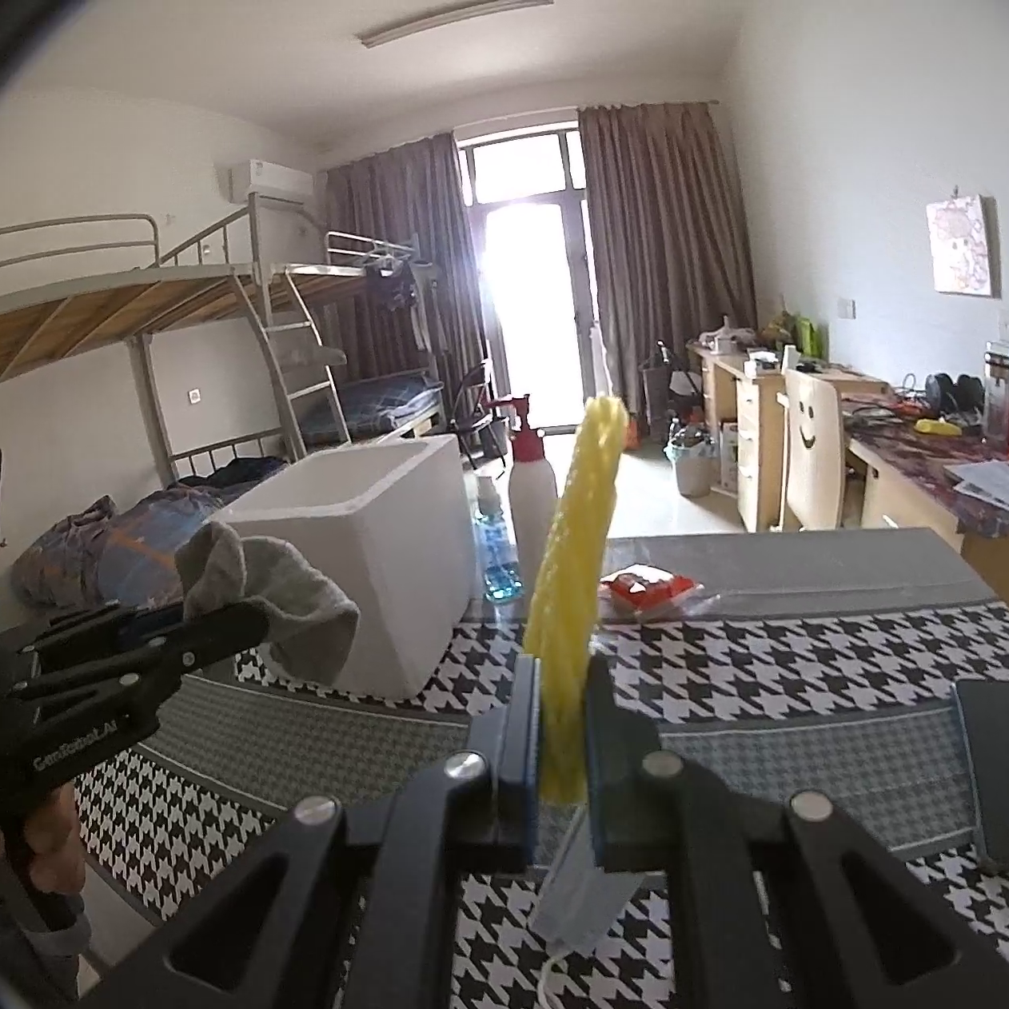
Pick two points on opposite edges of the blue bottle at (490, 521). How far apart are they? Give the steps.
Physical size ≈ 12.5 cm
Edge pixels: (481, 474), (506, 601)
Apparent size = √((506 - 481)² + (601 - 474)²) = 129 px
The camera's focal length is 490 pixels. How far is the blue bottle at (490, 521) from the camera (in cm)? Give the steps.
Depth = focal length · physical size / apparent size = 490 · 12.5 / 129 = 47.5 cm
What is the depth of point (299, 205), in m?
2.762
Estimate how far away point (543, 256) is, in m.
3.409
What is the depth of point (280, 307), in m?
2.722
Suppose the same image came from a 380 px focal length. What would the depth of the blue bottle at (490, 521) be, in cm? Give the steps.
Depth = focal length · physical size / apparent size = 380 · 12.5 / 129 = 36.8 cm
